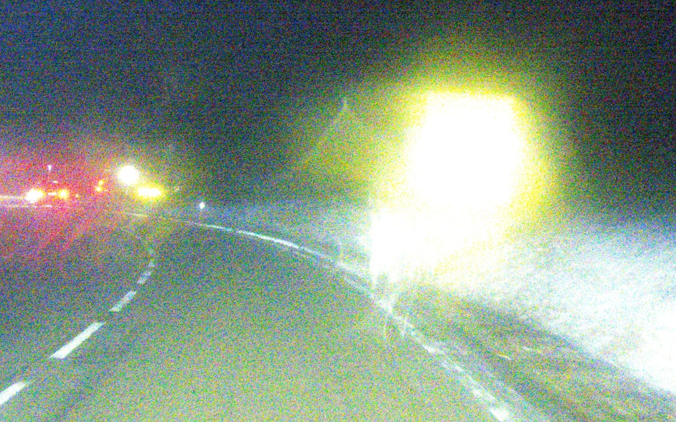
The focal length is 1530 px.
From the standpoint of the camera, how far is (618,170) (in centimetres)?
3091

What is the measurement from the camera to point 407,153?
27133mm

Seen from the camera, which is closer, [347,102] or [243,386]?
[243,386]

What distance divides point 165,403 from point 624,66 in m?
16.8

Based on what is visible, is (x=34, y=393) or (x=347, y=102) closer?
(x=34, y=393)

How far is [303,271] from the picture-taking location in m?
27.2

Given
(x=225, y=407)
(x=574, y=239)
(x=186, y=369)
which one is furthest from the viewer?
(x=574, y=239)

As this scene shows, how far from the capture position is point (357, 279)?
88.5 feet

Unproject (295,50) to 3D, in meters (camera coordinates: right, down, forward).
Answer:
(-0.76, -2.82, 27.02)

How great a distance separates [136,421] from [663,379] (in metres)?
4.20

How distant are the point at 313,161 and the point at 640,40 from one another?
19.9 feet

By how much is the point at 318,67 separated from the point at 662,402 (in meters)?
16.7

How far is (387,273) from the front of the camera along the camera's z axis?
88.9 ft

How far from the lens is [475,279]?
27.1m

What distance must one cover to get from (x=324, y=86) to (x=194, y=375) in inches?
574

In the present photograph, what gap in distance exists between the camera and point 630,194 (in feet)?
87.2

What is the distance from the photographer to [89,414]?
10764mm

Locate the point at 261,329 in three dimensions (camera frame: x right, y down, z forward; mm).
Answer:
(-880, 1361, 17625)

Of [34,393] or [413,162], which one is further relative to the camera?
[413,162]

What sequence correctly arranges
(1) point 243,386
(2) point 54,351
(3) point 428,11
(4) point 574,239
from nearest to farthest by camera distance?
1. (1) point 243,386
2. (2) point 54,351
3. (4) point 574,239
4. (3) point 428,11

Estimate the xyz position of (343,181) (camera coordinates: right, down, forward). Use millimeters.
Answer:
(95, -516, 27180)

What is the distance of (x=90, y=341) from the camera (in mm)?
16028

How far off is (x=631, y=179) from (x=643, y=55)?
2135 millimetres
